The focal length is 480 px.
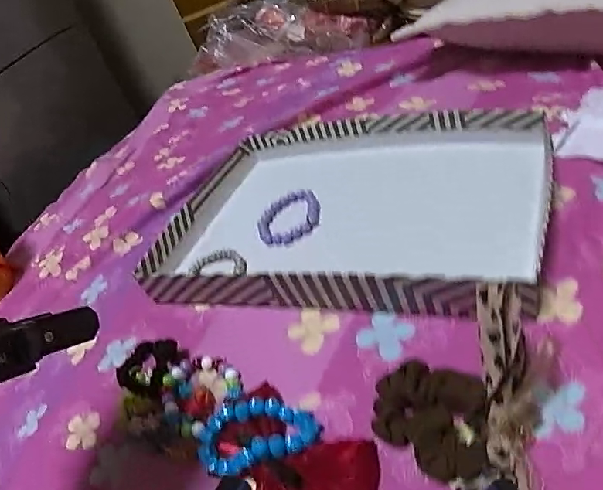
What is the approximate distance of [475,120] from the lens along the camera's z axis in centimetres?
42.3

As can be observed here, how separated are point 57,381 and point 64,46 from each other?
135.4 centimetres

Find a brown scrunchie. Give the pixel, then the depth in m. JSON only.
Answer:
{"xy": [435, 420], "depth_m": 0.209}

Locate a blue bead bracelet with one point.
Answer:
(261, 427)

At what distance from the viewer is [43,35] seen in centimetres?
126.3

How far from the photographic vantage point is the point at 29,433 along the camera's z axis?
0.364 m

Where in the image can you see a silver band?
(220, 257)

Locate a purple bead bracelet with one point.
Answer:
[290, 217]

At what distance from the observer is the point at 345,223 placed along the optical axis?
406 millimetres

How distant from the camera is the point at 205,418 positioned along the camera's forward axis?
29.1 centimetres

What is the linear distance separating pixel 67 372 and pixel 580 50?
0.710 meters

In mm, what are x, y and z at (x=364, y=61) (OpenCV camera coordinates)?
(97, -323, 776)

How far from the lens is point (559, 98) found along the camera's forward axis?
479mm

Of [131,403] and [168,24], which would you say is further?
[168,24]

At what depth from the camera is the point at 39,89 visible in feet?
4.236

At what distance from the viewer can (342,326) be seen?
31.7cm

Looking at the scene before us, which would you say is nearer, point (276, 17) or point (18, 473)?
point (18, 473)

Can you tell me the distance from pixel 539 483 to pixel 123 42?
2.023m

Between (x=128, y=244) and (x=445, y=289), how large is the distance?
0.407 meters

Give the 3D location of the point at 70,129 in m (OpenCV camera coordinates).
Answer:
(-0.765, -0.423, 1.427)

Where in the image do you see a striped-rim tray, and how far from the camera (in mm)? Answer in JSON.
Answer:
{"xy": [338, 290], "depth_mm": 312}

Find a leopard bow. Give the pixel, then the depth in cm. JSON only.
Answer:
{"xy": [501, 362], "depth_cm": 20.0}

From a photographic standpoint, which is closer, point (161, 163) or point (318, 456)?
point (318, 456)
